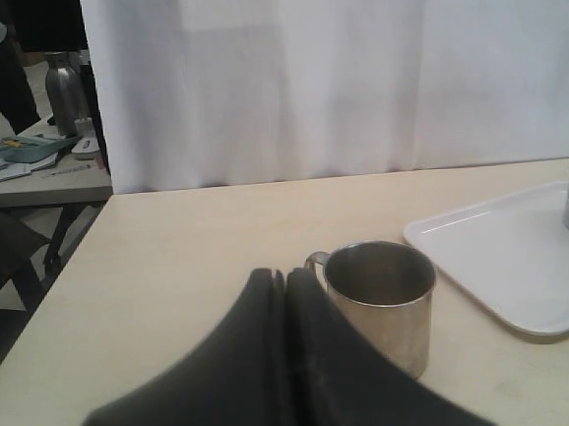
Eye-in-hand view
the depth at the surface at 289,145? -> 66.1 centimeters
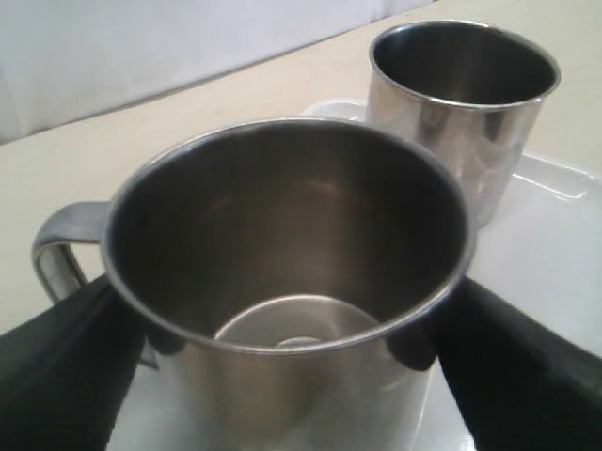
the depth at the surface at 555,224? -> 24.0 centimeters
